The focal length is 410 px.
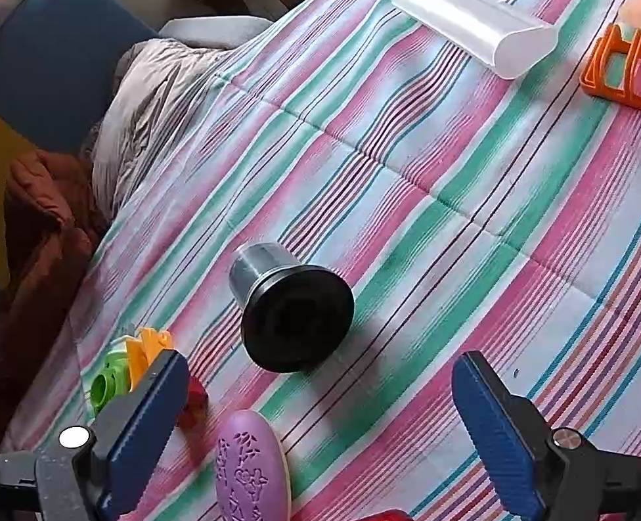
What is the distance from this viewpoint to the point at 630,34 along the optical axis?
159 millimetres

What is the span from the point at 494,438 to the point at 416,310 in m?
0.109

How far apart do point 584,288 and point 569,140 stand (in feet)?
0.270

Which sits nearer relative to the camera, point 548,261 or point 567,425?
point 567,425

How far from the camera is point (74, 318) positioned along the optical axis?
40.7 centimetres

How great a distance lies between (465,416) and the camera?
4.14 inches

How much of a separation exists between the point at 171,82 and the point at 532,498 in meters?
0.579

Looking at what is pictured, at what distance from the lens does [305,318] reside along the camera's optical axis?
196 millimetres

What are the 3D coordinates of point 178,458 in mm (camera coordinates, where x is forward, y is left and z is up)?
(241, 96, -135)

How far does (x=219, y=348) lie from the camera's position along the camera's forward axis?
262 millimetres

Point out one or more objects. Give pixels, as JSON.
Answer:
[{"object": "clear plastic case", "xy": [473, 20]}]

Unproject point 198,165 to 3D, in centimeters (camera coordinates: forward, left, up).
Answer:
(36.9, 11.8, 9.0)

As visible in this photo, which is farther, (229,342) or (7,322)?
(7,322)

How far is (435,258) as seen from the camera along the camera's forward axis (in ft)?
0.649

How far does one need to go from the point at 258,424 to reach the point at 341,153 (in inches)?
7.10

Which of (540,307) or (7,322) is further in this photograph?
(7,322)

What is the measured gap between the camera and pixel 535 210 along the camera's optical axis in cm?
17.6

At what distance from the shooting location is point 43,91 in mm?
695
